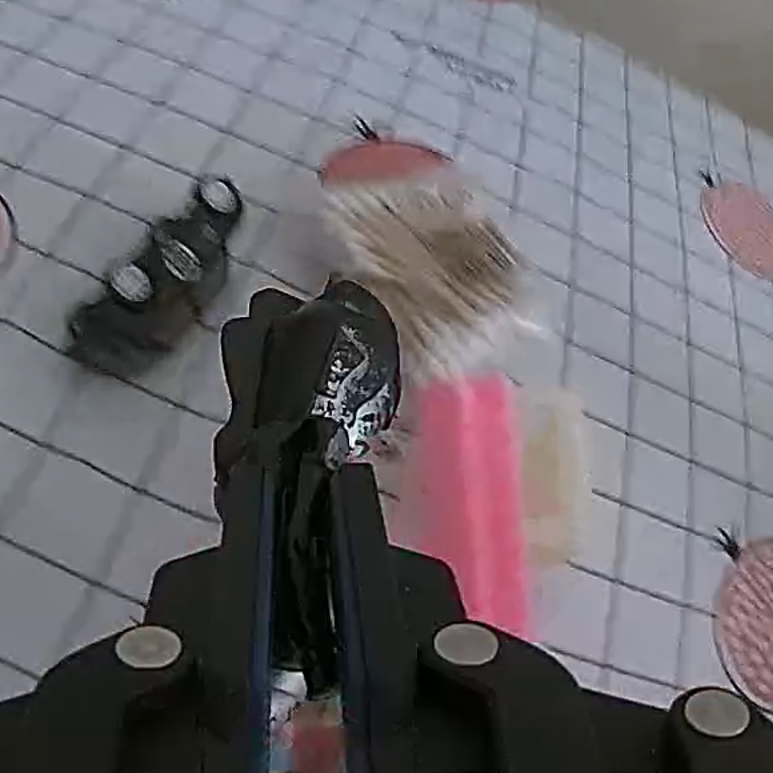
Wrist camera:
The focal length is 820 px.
> What depth would a depth sensor at the camera report for the black toy car?
21.4 centimetres.
> open gripper how much for the black toy car?
2.5 centimetres.
